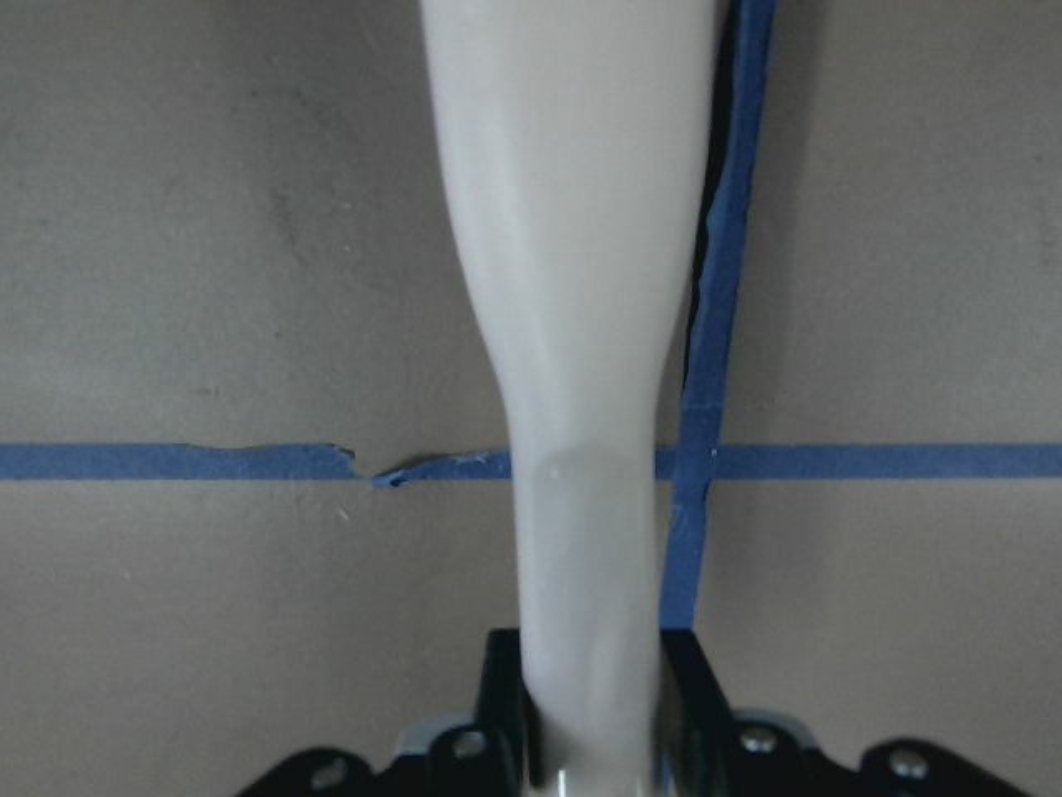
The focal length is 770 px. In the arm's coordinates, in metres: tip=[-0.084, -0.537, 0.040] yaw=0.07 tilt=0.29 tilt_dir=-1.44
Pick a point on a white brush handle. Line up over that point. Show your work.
White brush handle: at (573, 100)
Where the gripper would land: (577, 560)
Gap right in the picture ≈ -0.005 m
Gap up in the picture ≈ 0.114 m
Picture right, in the arm's axes = (cos(yaw), sin(yaw)) = (cos(0.07), sin(0.07)) = (0.998, 0.070)
Picture up, in the arm's axes = (-sin(yaw), cos(yaw)) = (-0.070, 0.998)
Move = gap right × picture right + gap up × picture up = -0.005 × (0.998, 0.070) + 0.114 × (-0.070, 0.998) = (-0.013, 0.113) m
Target = tip + move = (-0.084, -0.537) + (-0.013, 0.113) = (-0.097, -0.424) m
Length of the move = √((-0.013)² + 0.113²) = 0.114 m
Lined up before the move (within 0.02 m)? 0.114 ≥ 0.02, so no
